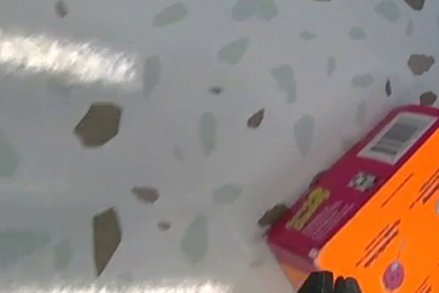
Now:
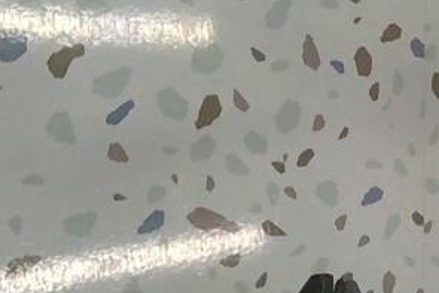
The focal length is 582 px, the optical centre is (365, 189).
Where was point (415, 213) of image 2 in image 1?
out of view
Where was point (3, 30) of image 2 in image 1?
out of view
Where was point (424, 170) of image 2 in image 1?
out of view
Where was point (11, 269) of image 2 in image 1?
out of view
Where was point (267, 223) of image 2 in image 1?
out of view
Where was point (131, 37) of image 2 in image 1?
out of view
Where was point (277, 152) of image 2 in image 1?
out of view
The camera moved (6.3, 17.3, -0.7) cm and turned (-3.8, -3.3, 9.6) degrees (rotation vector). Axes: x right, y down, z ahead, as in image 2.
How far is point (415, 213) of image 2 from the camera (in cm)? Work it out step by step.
Match in image 1: out of view, so can't triangulate
Depth by eye ~ 41.9 cm
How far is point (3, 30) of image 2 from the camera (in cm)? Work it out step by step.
Match in image 1: out of view, so can't triangulate
Depth by eye ~ 24.7 cm
